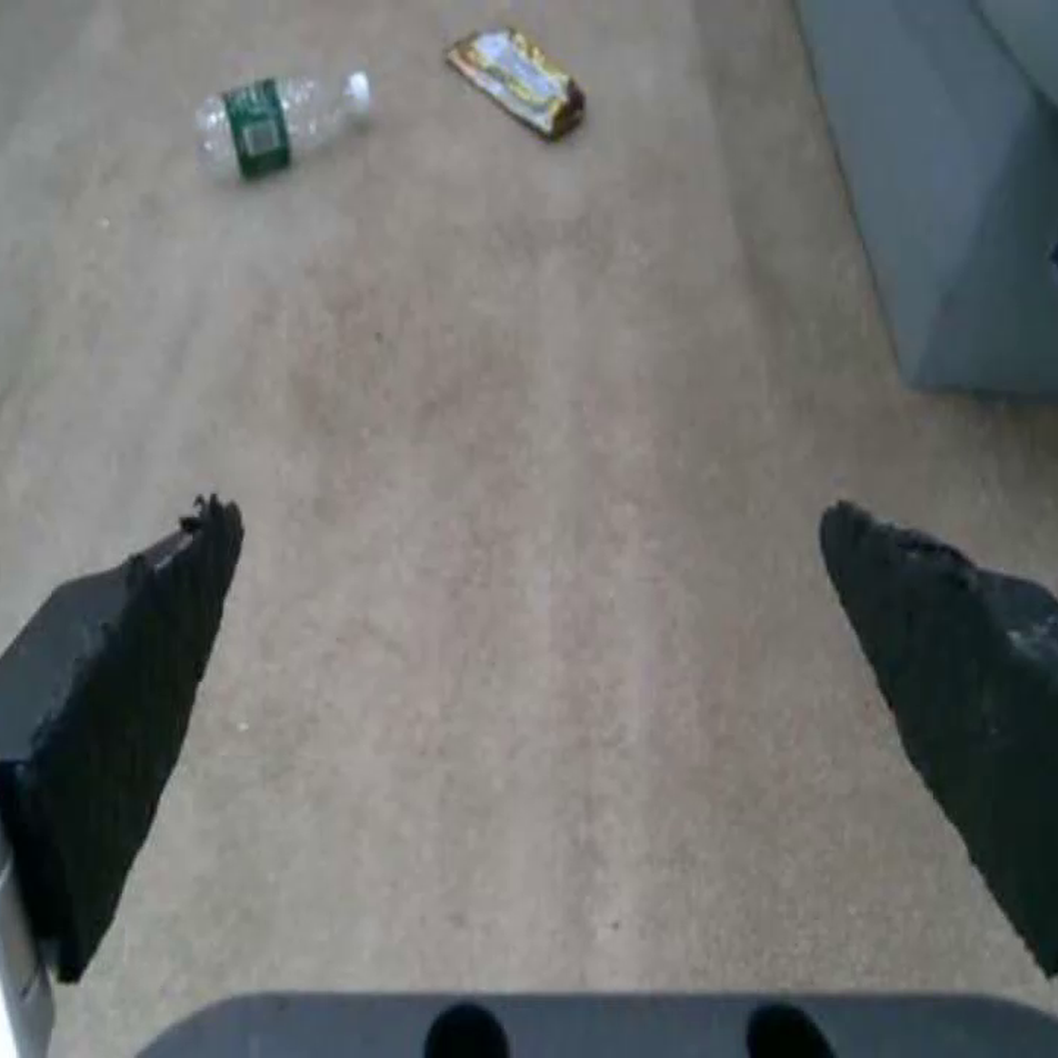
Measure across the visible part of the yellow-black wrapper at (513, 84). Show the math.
Physical span ≈ 7.6 cm
Endpoints: (498, 104), (541, 50)
Span in the image = √((541 - 498)² + (104 - 50)²) = 69 px
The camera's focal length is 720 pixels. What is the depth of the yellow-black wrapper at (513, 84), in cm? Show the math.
Depth = focal length × physical span / span in the image = 720 × 7.6 / 69 = 79.3 cm
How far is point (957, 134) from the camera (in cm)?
45.5
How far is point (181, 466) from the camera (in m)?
0.547
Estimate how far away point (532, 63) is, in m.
0.770
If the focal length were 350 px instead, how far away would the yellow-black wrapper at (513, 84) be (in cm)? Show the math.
Depth = focal length × physical span / span in the image = 350 × 7.6 / 69 = 38.6 cm
